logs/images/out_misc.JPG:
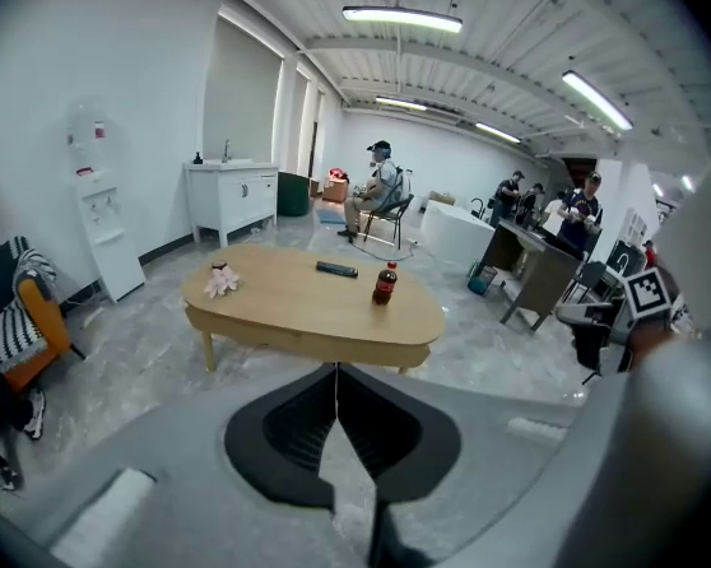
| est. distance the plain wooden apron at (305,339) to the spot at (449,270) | 2.13 m |
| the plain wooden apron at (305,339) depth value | 0.55 m |
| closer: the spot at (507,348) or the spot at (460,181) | the spot at (507,348) |
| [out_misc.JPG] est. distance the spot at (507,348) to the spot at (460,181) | 5.21 m |
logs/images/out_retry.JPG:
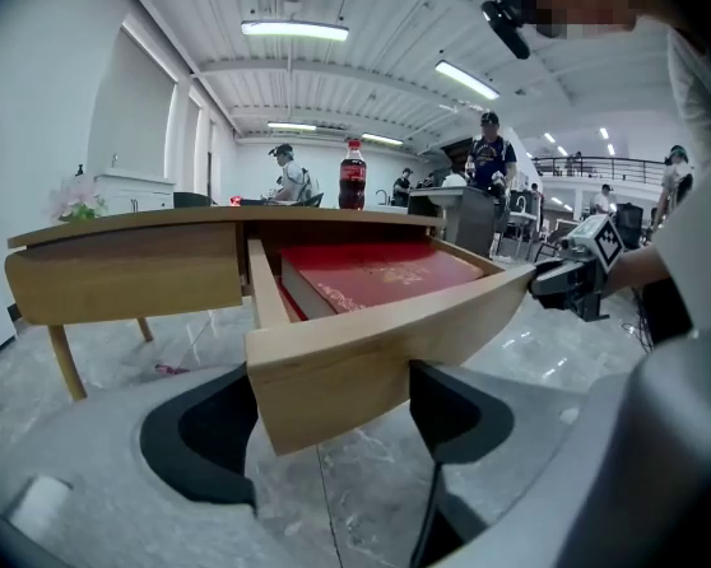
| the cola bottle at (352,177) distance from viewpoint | 0.38 m |
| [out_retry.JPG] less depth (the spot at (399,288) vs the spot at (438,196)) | the spot at (399,288) |
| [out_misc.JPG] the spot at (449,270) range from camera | 2.22 m |
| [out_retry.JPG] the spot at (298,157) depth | 4.83 m |
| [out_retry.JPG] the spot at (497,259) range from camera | 2.61 m |
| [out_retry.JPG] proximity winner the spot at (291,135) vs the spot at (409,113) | the spot at (409,113) |
